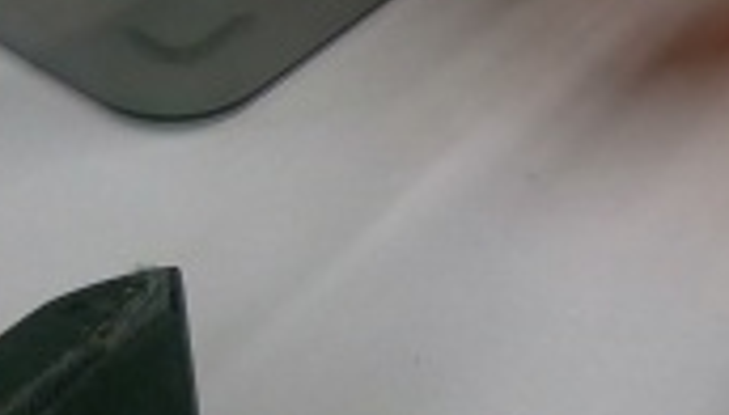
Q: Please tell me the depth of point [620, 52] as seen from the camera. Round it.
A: I'd say 9 inches.
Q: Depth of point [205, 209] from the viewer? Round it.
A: Estimated at 8 inches.
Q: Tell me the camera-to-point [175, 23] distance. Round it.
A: It's roughly 9 inches from the lens.
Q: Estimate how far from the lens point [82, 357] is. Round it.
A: I'd estimate 3 inches.
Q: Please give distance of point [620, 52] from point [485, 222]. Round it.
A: Just about 3 inches.
